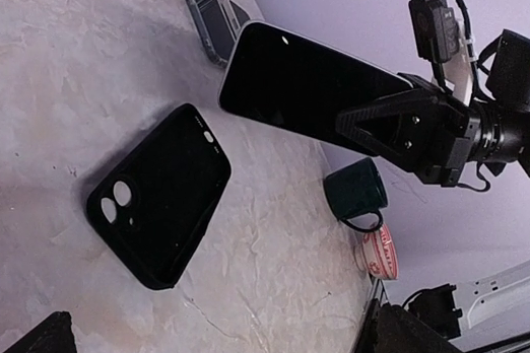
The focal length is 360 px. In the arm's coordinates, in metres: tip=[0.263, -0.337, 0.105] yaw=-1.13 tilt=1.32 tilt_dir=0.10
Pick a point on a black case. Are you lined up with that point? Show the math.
Black case: at (176, 174)
Spot straight below the gripper: (57, 348)
Offset right in the image ≈ 0.064 m
Offset up in the image ≈ 0.137 m
Image right, in the arm's axes = (cos(yaw), sin(yaw)) = (cos(-1.13), sin(-1.13)) = (0.427, -0.904)
Image up, in the arm's axes = (-sin(yaw), cos(yaw)) = (0.904, 0.427)
Move = offset right × image right + offset up × image up = 0.064 × (0.427, -0.904) + 0.137 × (0.904, 0.427) = (0.151, 0.001) m
Goal = tip + move = (0.263, -0.337) + (0.151, 0.001) = (0.414, -0.336) m
Length of the move = √(0.151² + 0.001²) = 0.151 m
Lined up (within 0.02 m)? 0.151 ≥ 0.02, so no
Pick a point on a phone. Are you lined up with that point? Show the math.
Phone: at (291, 83)
Spot straight below the gripper: (57, 348)
Offset right in the image ≈ 0.070 m
Offset up in the image ≈ 0.172 m
Image right, in the arm's axes = (cos(yaw), sin(yaw)) = (cos(-1.13), sin(-1.13)) = (0.427, -0.904)
Image up, in the arm's axes = (-sin(yaw), cos(yaw)) = (0.904, 0.427)
Move = offset right × image right + offset up × image up = 0.070 × (0.427, -0.904) + 0.172 × (0.904, 0.427) = (0.185, 0.010) m
Goal = tip + move = (0.263, -0.337) + (0.185, 0.010) = (0.448, -0.327) m
Length of the move = √(0.185² + 0.010²) = 0.185 m
Lined up (within 0.02 m)? 0.185 ≥ 0.02, so no
